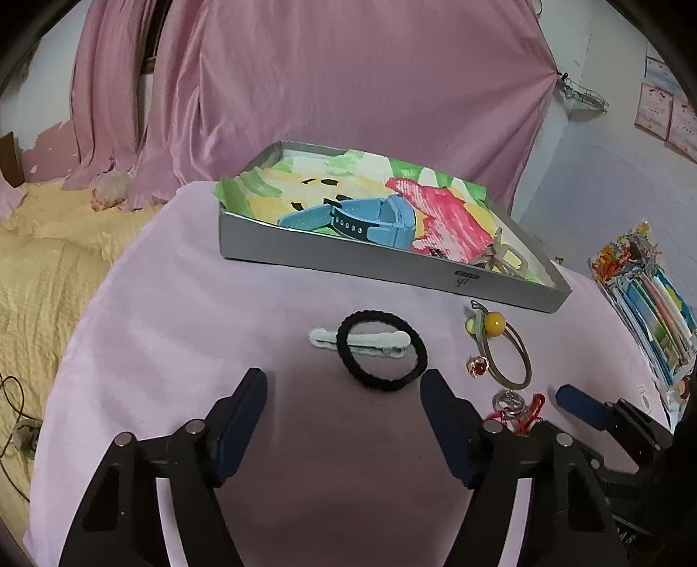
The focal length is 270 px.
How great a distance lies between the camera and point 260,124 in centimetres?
75.1

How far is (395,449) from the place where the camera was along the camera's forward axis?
4.25 inches

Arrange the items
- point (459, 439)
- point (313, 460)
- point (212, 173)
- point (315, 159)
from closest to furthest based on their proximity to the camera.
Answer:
point (459, 439) < point (313, 460) < point (315, 159) < point (212, 173)

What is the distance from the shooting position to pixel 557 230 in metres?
1.009

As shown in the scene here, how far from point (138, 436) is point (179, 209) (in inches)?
8.04

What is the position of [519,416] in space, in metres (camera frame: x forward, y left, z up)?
(0.132, -0.111, -0.083)

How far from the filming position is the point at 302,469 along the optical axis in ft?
0.301

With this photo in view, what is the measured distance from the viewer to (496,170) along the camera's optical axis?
3.174 ft

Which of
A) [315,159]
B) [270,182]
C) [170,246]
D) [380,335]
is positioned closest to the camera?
[380,335]

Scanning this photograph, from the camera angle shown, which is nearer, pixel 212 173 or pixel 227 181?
pixel 227 181

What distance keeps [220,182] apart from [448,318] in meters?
0.187

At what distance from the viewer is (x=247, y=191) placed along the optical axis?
219 mm

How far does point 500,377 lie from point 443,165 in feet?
3.265

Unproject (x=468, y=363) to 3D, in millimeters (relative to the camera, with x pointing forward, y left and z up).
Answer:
(159, -80, -51)

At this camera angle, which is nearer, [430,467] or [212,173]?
[430,467]

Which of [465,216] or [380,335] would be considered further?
[465,216]

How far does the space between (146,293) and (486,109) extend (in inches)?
46.63

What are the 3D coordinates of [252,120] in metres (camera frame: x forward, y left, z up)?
(0.733, 0.311, 0.546)

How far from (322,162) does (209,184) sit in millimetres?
159

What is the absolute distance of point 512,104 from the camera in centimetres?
77.4

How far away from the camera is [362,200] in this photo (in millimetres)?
231

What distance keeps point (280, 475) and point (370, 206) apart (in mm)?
215

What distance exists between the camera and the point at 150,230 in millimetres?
180
